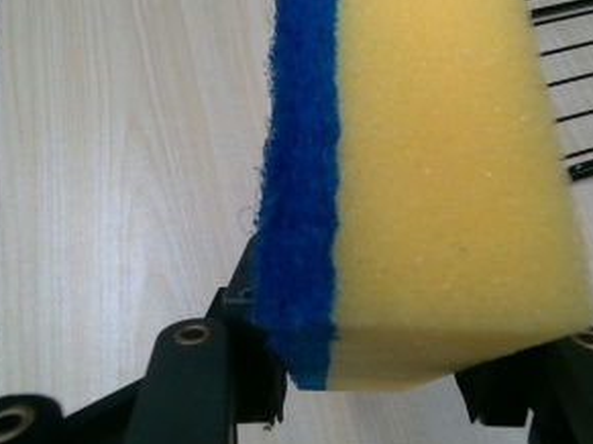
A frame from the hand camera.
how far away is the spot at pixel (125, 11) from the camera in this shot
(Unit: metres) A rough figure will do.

Approximately 0.27 meters.

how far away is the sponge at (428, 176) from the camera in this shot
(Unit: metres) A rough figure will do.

Approximately 0.05 meters.

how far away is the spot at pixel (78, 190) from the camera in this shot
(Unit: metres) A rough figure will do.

Approximately 0.22 meters.

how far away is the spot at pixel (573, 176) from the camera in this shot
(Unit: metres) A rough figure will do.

Approximately 0.21 meters.

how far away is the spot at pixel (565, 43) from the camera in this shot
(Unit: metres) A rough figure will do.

Approximately 0.25 meters.

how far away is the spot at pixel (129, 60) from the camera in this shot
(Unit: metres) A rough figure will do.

Approximately 0.25 meters.

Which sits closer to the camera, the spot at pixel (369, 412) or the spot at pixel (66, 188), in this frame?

The spot at pixel (369, 412).

